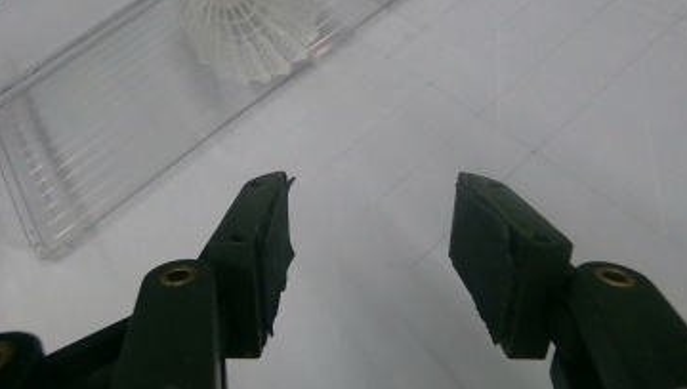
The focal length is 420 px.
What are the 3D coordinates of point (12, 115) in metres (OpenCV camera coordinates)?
(-0.207, -0.049, 0.254)

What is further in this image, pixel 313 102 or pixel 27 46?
pixel 27 46

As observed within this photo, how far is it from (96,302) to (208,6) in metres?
0.19

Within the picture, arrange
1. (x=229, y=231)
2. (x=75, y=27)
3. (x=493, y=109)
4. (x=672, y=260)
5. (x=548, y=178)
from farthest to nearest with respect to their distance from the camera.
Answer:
(x=75, y=27), (x=493, y=109), (x=548, y=178), (x=672, y=260), (x=229, y=231)

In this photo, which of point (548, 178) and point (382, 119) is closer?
point (548, 178)

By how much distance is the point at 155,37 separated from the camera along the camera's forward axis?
26.2 centimetres

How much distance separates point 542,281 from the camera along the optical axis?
0.08 m

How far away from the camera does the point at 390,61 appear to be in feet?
0.70

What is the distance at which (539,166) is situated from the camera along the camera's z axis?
6.69 inches

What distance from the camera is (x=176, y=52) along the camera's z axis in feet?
0.82

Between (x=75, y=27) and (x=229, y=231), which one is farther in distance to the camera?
(x=75, y=27)

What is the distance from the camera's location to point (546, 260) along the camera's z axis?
0.07m

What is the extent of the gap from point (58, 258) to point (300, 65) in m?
0.15

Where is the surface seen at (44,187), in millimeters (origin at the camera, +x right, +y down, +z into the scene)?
(-160, -4, 218)

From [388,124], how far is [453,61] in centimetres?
4.8

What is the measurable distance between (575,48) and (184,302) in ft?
0.67

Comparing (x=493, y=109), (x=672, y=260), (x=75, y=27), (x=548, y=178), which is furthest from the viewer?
(x=75, y=27)

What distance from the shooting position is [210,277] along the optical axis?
7.2 cm

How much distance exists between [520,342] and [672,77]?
164mm

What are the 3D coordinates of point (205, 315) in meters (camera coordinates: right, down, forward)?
(-0.021, 0.019, 0.063)

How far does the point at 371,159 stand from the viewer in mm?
188

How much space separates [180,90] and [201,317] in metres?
0.20

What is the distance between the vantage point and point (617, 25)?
0.645 ft
